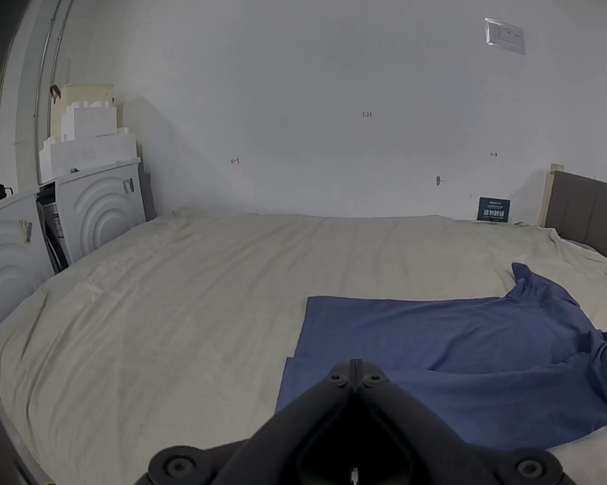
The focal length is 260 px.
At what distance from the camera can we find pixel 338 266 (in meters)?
0.645

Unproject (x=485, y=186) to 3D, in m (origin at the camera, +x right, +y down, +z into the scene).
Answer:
(0.838, -0.279, 0.972)

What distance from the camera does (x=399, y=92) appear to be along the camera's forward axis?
94.1 centimetres

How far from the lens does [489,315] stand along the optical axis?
398 millimetres

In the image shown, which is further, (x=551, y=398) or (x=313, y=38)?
(x=313, y=38)

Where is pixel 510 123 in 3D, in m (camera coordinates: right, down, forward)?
(0.925, -0.581, 0.831)

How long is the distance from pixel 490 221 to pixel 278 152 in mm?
1086

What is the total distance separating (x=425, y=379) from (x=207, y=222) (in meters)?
1.038

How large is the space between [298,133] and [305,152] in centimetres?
9.6

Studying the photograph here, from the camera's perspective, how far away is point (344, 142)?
3.551 feet

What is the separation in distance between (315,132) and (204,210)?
0.697 meters

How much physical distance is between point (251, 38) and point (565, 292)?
1.565 m

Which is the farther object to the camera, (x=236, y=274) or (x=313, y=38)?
(x=313, y=38)

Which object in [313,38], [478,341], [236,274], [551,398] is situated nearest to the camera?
[551,398]

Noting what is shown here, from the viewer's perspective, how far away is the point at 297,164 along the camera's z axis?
1170mm

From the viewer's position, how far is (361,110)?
39.87 inches

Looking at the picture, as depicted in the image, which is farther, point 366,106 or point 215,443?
point 366,106

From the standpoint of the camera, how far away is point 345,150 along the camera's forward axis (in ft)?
3.591

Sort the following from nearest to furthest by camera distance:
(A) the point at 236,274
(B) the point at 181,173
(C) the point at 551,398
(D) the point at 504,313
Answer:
1. (C) the point at 551,398
2. (D) the point at 504,313
3. (A) the point at 236,274
4. (B) the point at 181,173

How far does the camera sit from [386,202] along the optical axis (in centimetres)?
112.8

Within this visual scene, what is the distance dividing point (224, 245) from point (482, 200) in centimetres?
113.2

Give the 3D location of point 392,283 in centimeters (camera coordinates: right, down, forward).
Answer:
(19.9, 9.3, 55.0)

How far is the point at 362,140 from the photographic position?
1058mm
